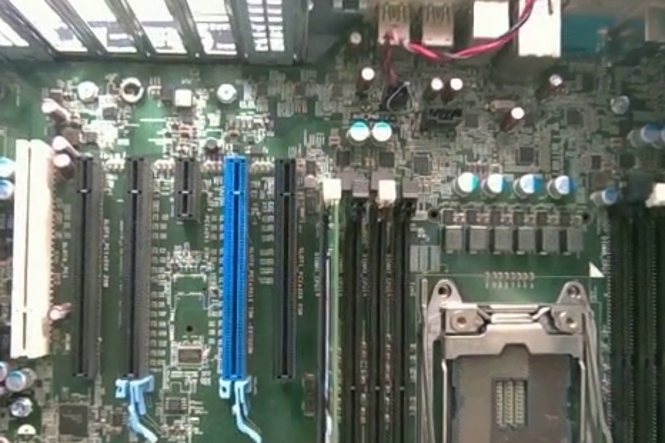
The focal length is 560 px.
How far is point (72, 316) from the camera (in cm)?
22.6
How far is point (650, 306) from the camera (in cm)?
23.9
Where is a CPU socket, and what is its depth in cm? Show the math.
Pixel: (511, 385)
Edge pixels: (420, 401), (602, 403)
Size in the image = sqrt((602 - 420)**2 + (403 - 401)**2) = 182 px
Real size ~ 7.8 cm
Depth = focal length * real size / size in the image = 560 * 7.8 / 182 = 24.0 cm
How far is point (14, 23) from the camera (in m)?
0.207
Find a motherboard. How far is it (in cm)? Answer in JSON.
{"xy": [239, 277], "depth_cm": 22.7}
